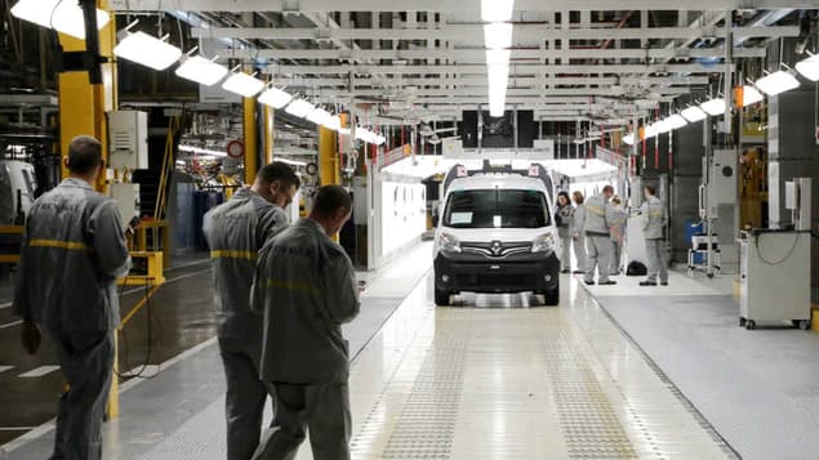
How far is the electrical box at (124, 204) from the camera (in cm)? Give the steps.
Endpoints: (124, 182), (124, 230)
Real span ≈ 31.2 cm
Span in pixels = 230 - 182 = 48 px
Focal length ≈ 1230 px
Distance from the camera = focal length * real span / span in pixels = 1230 * 31.2 / 48 = 799.5 cm
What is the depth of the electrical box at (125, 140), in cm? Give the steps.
Endpoints: (127, 110), (129, 170)
Real span ≈ 40.1 cm
Span in pixels = sqrt((129 - 127)^2 + (170 - 110)^2) = 60 px
Distance from the camera = focal length * real span / span in pixels = 1230 * 40.1 / 60 = 822.0 cm
